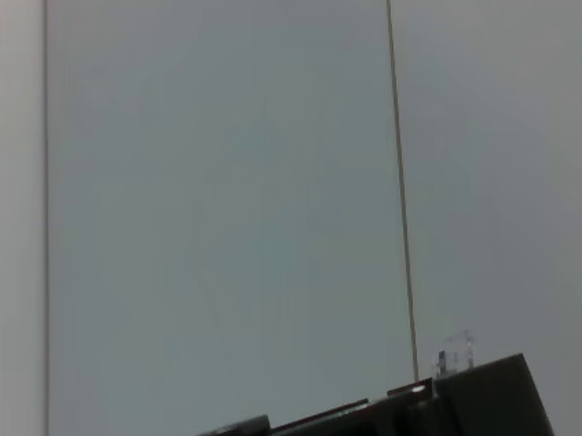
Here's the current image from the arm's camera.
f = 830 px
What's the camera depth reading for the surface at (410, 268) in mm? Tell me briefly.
The depth is 521 millimeters.
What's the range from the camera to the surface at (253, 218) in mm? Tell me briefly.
Roughly 615 millimeters.
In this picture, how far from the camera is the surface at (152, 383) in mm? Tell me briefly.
Estimated at 664 millimeters.
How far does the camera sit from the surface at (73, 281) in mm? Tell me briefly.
Around 759 millimeters.
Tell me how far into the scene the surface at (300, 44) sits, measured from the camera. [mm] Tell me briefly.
609 millimeters.
